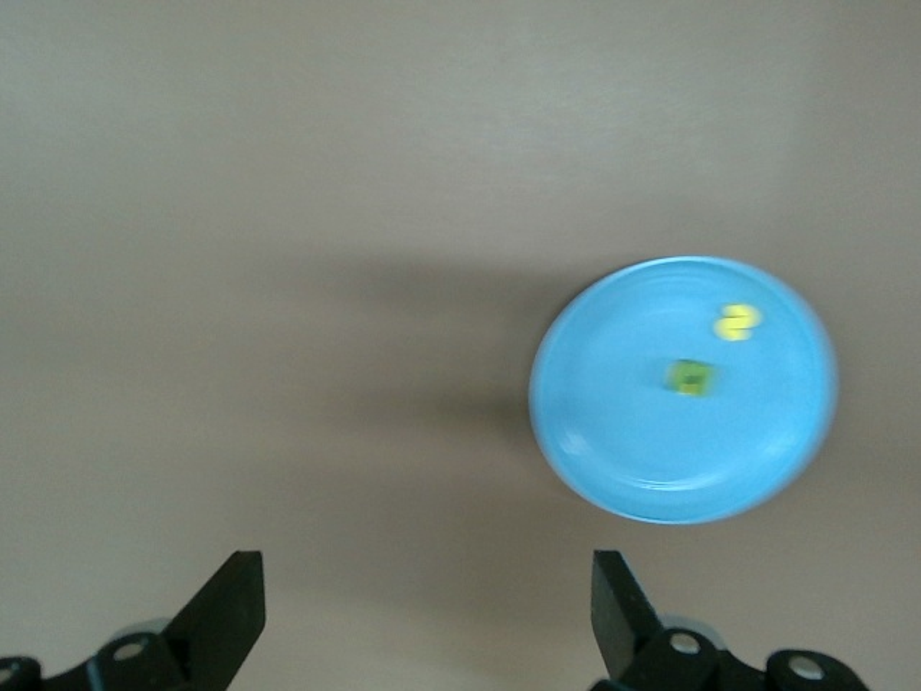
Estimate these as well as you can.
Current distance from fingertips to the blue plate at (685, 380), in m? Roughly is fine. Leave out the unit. 0.29
